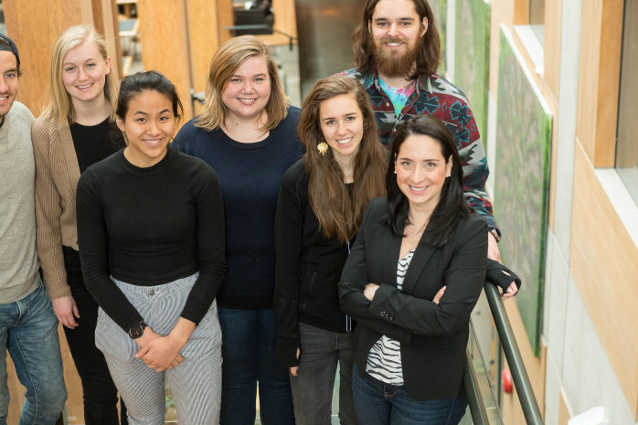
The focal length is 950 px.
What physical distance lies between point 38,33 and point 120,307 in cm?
293

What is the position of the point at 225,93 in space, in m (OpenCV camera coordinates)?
(-0.34, -0.43, 3.38)

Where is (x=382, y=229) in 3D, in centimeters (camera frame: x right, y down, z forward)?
(21, 6, 310)

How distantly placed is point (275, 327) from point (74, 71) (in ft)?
3.94

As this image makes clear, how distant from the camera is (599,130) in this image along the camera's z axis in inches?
195

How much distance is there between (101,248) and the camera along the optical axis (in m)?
3.31

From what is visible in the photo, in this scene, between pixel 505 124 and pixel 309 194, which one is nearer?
pixel 309 194

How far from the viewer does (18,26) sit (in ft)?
18.6

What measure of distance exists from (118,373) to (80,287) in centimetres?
39

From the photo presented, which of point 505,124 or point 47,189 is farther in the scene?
point 505,124

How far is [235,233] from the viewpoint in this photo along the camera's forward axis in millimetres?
3432

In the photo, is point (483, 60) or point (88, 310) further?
point (483, 60)

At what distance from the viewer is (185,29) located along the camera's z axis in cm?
1082

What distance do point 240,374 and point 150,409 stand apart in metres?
0.36

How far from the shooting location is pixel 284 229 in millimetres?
3259

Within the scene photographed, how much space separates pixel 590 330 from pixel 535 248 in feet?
3.73

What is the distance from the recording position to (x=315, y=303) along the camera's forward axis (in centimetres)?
338

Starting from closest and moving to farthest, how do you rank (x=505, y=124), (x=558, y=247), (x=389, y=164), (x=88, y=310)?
(x=389, y=164)
(x=88, y=310)
(x=558, y=247)
(x=505, y=124)

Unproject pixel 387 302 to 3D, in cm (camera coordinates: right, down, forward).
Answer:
(21, 28, 300)

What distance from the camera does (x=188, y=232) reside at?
3.28m

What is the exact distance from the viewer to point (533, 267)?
6.23 m

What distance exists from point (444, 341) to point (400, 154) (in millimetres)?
614

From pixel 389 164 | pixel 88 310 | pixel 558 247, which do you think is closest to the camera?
pixel 389 164
